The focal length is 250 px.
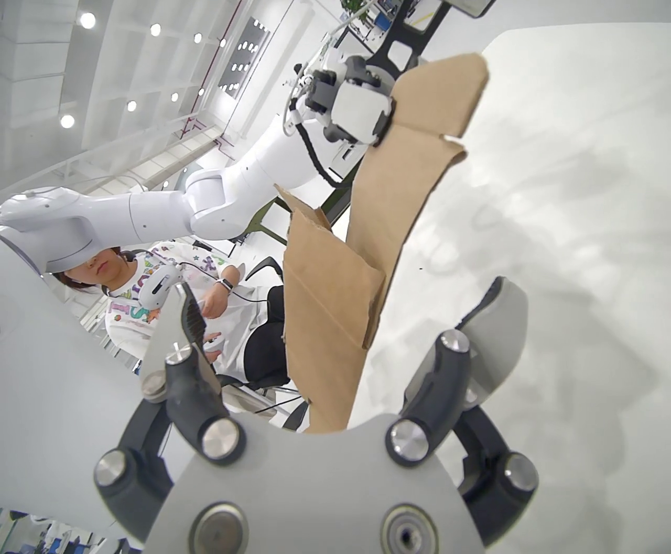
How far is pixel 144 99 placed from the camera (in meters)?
4.451

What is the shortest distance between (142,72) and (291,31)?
2.778 m

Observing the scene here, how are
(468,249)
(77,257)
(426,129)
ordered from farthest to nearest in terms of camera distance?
(77,257), (468,249), (426,129)

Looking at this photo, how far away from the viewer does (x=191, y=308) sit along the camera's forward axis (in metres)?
0.102

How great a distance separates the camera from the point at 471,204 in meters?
0.301

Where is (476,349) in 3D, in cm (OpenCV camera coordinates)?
(4.6, 2.8, 7.7)

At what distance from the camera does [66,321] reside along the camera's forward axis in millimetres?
309

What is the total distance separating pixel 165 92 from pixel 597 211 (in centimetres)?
666.2

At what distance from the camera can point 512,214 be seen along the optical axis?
0.809ft

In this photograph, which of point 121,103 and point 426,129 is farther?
point 121,103

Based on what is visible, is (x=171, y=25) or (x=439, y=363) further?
(x=171, y=25)

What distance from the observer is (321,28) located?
14.077 feet

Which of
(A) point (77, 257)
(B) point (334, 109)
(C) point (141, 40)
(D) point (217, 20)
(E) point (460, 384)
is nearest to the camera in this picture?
(E) point (460, 384)

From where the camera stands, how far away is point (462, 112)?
0.078m

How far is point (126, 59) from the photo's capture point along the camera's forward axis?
365.1 cm

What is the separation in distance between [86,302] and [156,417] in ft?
18.835

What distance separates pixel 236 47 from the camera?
16.407ft

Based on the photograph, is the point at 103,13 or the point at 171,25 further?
the point at 171,25

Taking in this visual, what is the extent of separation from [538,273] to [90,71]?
18.318 ft

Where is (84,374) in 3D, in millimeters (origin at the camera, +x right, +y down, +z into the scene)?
(-331, 153, 307)

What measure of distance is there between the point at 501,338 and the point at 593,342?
0.467ft

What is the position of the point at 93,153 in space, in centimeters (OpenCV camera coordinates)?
(-418.0, -186.8, 409.2)

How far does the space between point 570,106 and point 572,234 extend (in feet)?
0.514
